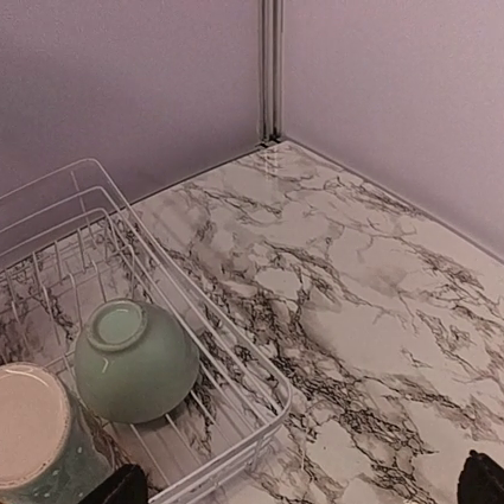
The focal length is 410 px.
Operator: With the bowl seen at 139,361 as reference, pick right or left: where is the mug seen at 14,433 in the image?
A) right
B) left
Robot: B
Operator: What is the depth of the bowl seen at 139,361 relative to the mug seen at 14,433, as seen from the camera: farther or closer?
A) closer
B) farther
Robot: B
